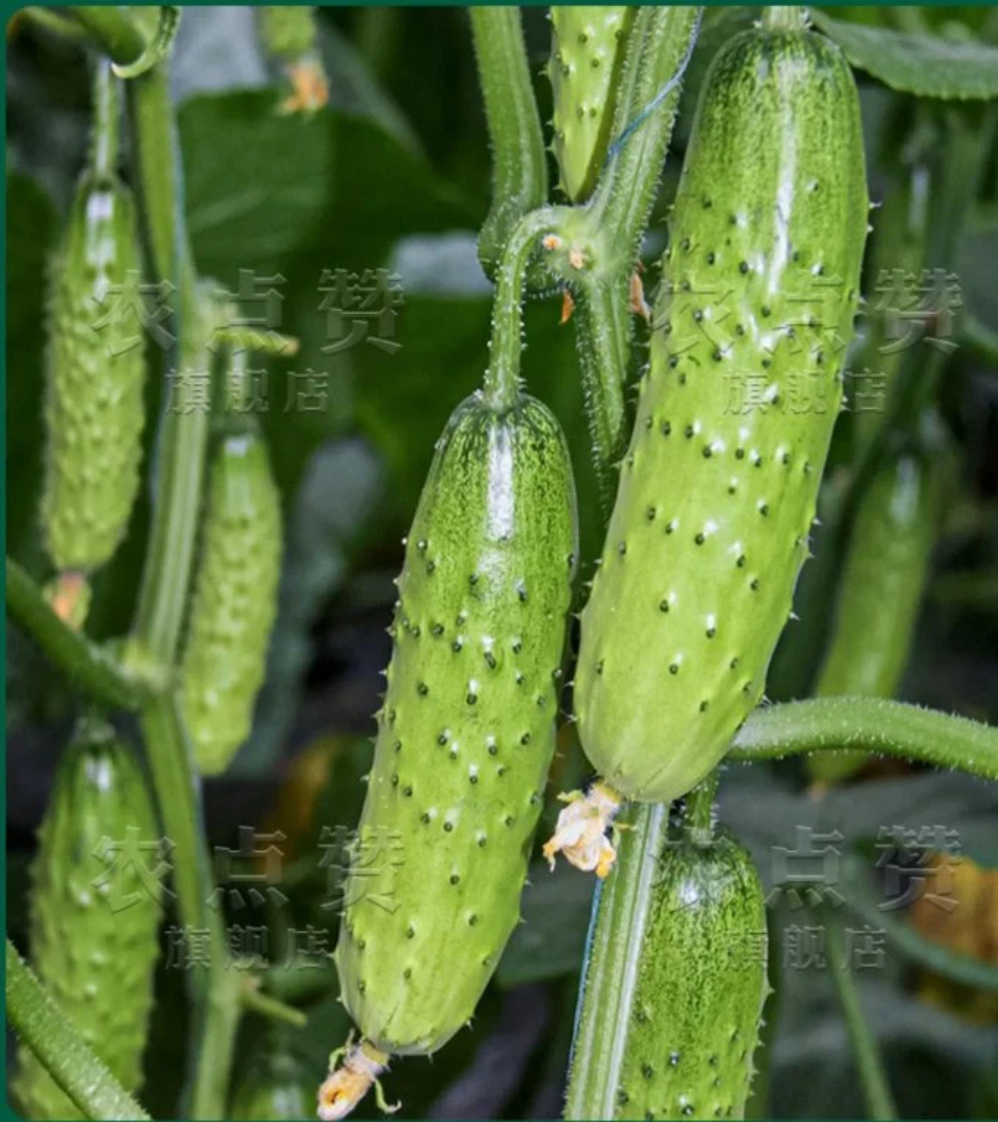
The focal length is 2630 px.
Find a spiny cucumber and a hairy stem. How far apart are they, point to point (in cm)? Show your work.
Spiny cucumber: pixel (724, 421), depth: about 43.6 cm
Hairy stem: pixel (614, 968), depth: about 44.9 cm
Gap in the image plane: about 9.4 cm
Depth gap = 44.9 - 43.6 = 1.3 cm
Total distance = sqrt(gap in the image plane^2 + depth gap^2) = sqrt(9.4^2 + 1.3^2) = 9.5 cm
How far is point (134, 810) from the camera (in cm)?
54.5
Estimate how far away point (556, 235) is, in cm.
44.6
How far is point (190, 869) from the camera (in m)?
0.56
